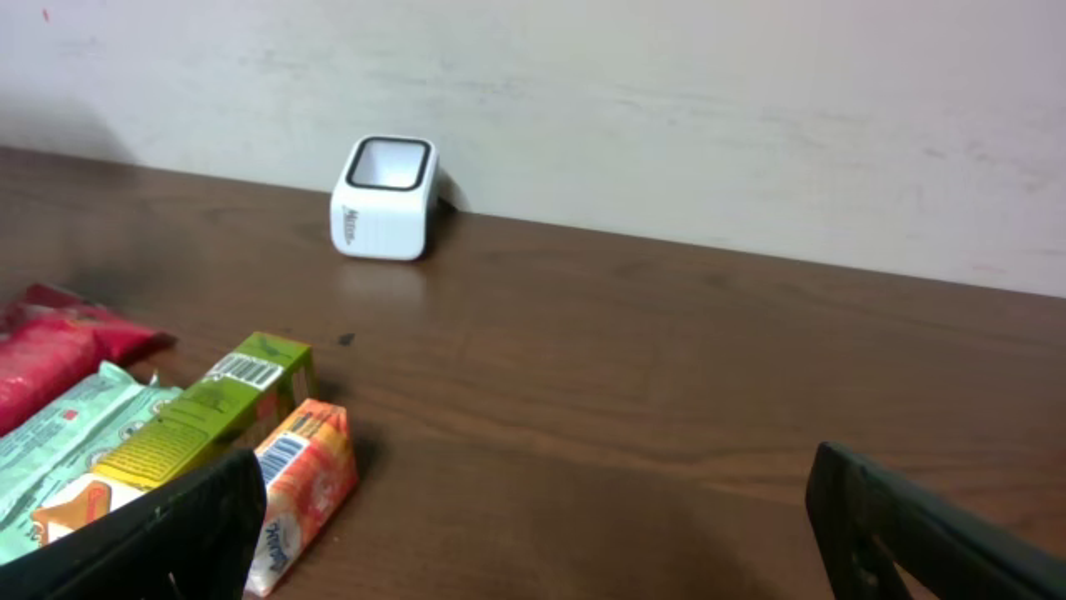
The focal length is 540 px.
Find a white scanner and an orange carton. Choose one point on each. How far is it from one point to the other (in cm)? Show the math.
White scanner: at (383, 200), depth ≈ 48.5 cm
Orange carton: at (305, 455), depth ≈ 23.9 cm
Difference across the image ≈ 16.0 cm
Depth difference = 48.5 − 23.9 = 24.6 cm
Distance = √(difference across the image² + depth difference²) = √(16.0² + 24.6²) = 29.3 cm
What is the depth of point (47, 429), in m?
0.259
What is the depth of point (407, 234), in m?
0.494
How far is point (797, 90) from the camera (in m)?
0.505
